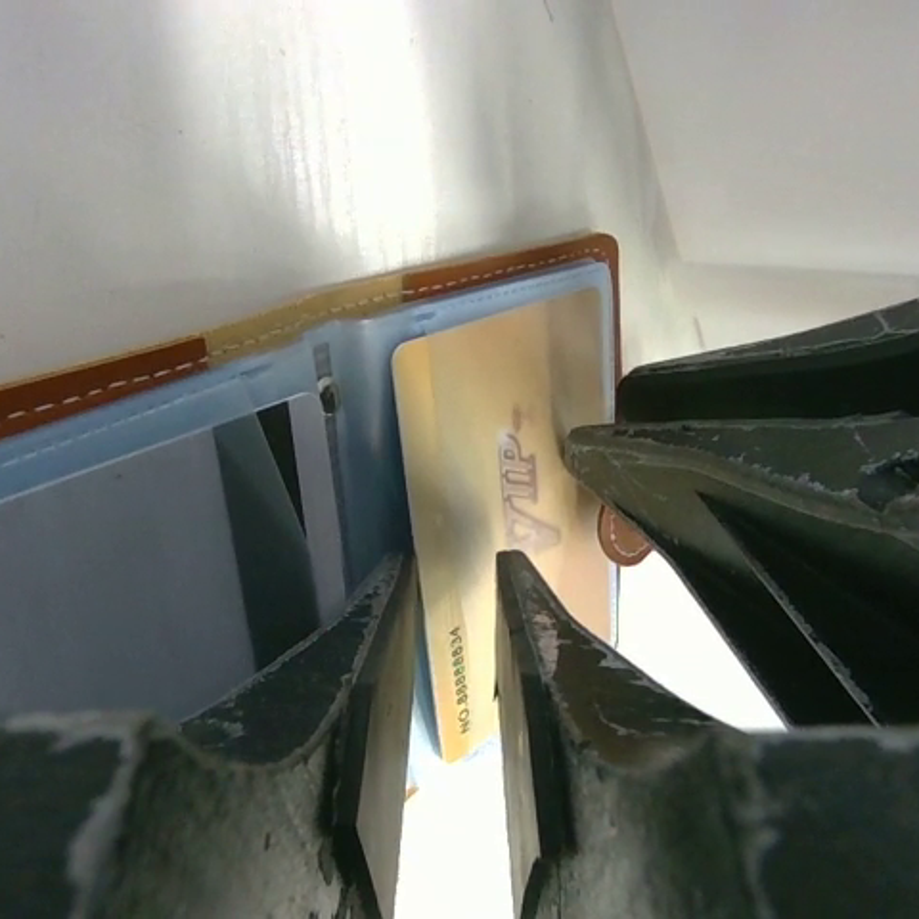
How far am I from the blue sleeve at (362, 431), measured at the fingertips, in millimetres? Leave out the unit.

33

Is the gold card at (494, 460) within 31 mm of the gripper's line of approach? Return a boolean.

True

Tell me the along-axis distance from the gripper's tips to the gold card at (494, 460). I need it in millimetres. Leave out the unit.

15

